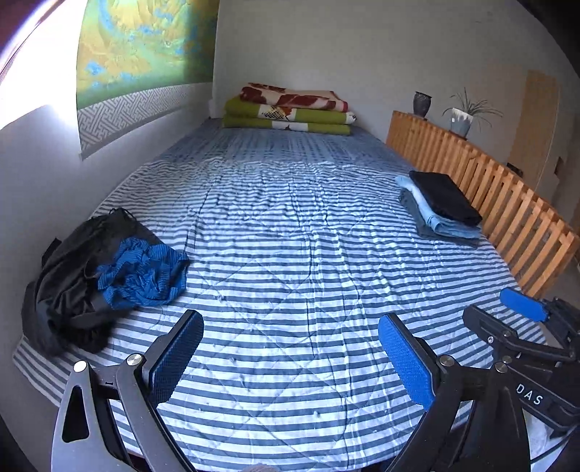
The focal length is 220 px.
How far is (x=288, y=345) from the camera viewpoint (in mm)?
338

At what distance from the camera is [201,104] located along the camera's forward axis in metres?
1.47

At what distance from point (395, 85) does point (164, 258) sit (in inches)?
84.73

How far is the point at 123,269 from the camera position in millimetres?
366

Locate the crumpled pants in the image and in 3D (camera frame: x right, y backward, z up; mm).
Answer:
(141, 272), at (-294, -375, -55)

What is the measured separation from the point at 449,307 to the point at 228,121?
1.72 meters

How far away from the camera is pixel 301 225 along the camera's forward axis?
23.00 inches

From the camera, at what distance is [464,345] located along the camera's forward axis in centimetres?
32.7

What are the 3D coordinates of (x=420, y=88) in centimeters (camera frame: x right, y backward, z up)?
(119.2, -139.6, 142.3)

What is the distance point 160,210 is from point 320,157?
769mm

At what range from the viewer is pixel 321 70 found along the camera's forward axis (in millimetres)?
1487

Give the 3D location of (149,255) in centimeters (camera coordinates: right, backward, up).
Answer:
(-31.2, -42.9, -2.4)

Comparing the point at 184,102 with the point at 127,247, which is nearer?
the point at 127,247

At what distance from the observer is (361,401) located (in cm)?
26.6

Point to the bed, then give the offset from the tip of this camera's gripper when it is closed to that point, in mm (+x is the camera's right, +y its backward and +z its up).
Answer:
(290, 276), offset (3, -319, -29)

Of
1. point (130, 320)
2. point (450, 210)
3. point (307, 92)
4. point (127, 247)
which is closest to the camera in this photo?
point (130, 320)

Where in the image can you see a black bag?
(69, 261)

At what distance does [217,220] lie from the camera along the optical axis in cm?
57.2

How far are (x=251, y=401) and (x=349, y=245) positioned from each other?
410 mm

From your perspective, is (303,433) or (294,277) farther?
(294,277)
